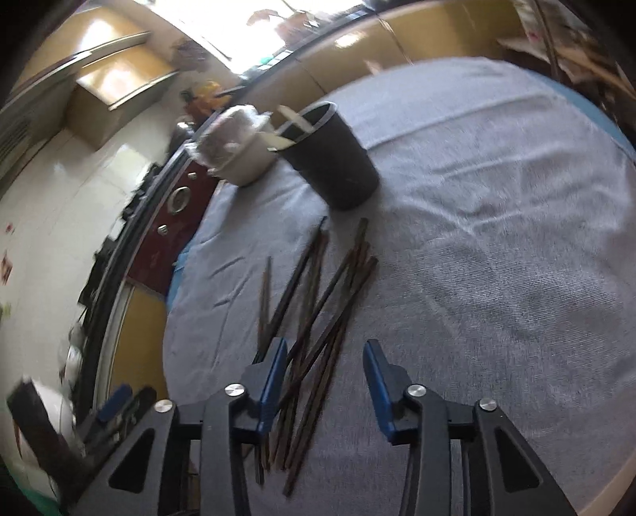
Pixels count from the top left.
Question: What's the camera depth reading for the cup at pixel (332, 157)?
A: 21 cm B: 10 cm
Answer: A

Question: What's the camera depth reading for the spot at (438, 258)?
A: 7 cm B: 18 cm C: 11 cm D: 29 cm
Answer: B

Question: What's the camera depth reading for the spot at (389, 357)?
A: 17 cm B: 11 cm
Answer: A

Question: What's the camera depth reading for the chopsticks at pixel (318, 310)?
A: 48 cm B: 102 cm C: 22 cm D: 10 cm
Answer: C

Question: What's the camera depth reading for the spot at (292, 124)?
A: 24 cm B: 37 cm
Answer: A

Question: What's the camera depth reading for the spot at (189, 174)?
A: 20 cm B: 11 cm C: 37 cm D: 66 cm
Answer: D

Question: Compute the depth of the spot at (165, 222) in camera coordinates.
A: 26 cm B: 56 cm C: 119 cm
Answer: B

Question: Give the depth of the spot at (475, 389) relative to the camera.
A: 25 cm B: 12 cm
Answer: B

